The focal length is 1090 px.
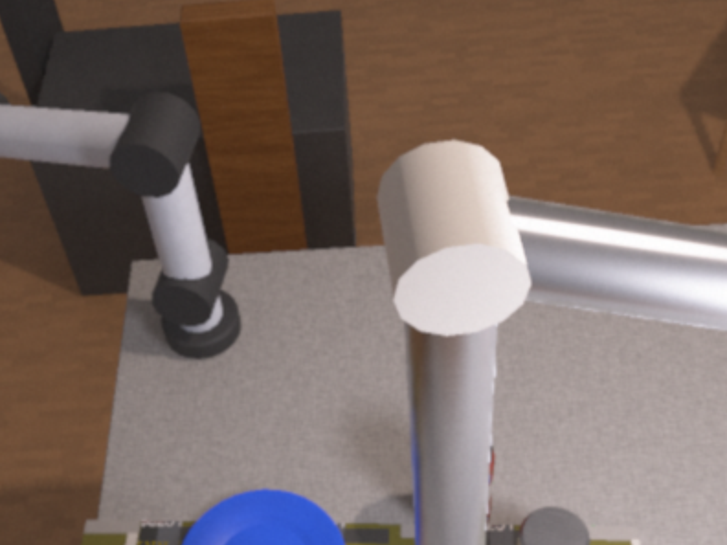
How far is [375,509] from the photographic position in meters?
1.31

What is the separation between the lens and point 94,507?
7.733ft

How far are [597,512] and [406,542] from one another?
22.8 cm

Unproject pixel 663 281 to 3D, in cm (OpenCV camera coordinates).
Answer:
(16.3, 0.6, 60.7)

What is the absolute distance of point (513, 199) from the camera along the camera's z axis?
60.7 centimetres

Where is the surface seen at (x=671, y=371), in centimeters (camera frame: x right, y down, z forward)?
(39.5, 12.9, 142.6)

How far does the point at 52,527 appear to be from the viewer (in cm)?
232.8

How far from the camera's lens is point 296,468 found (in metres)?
1.35

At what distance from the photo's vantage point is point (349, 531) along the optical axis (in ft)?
4.24

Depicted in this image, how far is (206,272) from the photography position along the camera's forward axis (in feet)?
4.60

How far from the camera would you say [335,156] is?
245.2 centimetres

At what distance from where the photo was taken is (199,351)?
146.0cm

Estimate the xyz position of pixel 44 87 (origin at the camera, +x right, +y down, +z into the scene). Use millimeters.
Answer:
(-745, -432, 2551)
